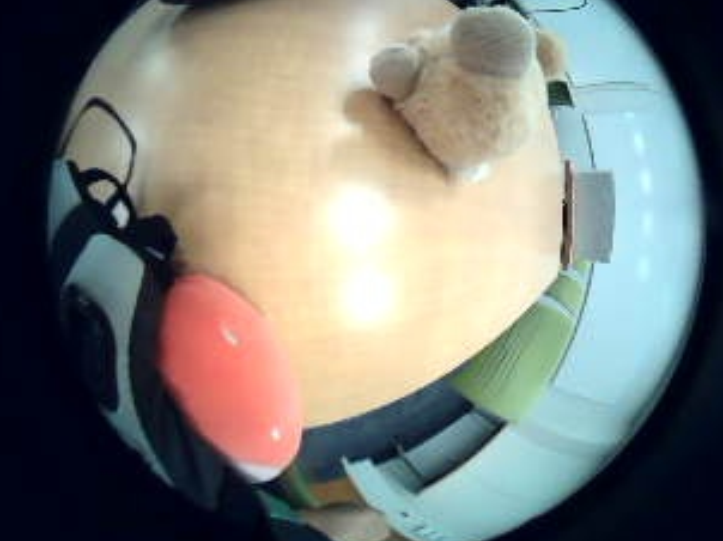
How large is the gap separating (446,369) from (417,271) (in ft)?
0.32

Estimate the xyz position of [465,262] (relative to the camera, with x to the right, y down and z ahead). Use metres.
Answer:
(0.070, -0.005, 0.111)

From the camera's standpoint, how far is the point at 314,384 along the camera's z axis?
0.285 feet

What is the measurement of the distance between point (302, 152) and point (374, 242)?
1.96 inches

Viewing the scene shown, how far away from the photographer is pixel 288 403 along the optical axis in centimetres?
7.8

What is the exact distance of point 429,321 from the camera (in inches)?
4.24

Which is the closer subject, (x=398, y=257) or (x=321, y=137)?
(x=321, y=137)

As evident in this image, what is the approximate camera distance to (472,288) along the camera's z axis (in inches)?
4.73

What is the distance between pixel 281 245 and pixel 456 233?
0.318 feet

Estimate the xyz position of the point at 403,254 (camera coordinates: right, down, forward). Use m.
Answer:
(0.021, -0.008, 0.089)

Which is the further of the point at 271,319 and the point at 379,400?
the point at 379,400

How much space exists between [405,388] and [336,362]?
6.5 centimetres

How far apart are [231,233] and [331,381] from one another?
0.286 feet

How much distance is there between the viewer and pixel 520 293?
169mm

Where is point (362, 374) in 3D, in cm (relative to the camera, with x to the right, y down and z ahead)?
(0.0, 6.1, 9.7)

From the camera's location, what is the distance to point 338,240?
0.246ft

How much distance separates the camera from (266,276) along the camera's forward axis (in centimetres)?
6.7

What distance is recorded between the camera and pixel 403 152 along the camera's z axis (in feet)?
0.26

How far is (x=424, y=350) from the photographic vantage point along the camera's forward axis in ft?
0.37

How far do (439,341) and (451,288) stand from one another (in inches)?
1.54

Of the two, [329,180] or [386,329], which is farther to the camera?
[386,329]
